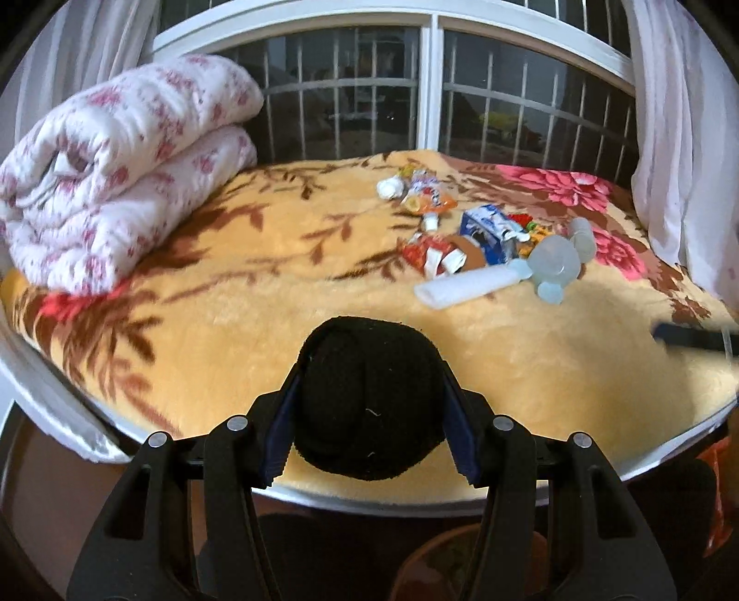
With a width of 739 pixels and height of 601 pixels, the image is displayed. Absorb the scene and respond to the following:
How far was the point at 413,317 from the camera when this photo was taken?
0.729 feet

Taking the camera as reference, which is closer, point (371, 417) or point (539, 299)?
point (371, 417)

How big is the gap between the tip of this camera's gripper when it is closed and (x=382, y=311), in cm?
10.2

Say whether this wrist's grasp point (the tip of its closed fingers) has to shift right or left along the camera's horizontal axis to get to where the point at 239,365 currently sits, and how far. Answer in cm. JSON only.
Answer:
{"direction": "left", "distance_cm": 8.8}

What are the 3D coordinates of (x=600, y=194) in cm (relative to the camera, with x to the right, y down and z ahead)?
(63.9, -29.7, 55.9)

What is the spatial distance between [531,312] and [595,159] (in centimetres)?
88.7

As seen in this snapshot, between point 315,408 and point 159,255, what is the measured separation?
0.37 meters

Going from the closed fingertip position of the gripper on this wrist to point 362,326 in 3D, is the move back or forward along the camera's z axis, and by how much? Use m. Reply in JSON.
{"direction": "back", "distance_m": 0.027}

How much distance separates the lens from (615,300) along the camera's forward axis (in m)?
0.27

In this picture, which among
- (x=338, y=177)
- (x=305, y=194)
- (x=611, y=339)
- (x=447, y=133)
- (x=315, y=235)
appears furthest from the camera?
(x=447, y=133)

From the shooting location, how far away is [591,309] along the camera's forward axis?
0.24 metres

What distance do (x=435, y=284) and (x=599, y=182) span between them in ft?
2.59

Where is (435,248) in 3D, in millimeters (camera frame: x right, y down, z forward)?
(64, -52, 279)

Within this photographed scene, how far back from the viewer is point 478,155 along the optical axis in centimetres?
73.6

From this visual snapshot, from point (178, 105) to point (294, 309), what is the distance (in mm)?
407

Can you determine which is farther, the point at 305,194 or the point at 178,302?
the point at 305,194

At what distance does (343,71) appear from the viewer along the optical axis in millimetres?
609

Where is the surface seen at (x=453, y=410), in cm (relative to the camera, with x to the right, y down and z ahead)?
(2.7, 3.6, 8.6)

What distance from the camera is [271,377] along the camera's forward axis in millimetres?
170

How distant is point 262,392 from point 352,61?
842 mm

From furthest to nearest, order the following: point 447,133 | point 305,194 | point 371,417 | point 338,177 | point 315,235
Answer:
point 447,133, point 338,177, point 305,194, point 315,235, point 371,417

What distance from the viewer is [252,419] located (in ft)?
0.25

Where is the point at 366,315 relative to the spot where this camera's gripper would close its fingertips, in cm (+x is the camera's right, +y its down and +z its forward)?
(-0.4, -2.3, 9.3)

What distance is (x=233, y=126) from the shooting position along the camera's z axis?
20.56 inches

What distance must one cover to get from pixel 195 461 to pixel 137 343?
179mm

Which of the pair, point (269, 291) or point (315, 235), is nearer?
point (269, 291)

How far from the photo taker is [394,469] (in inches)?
3.28
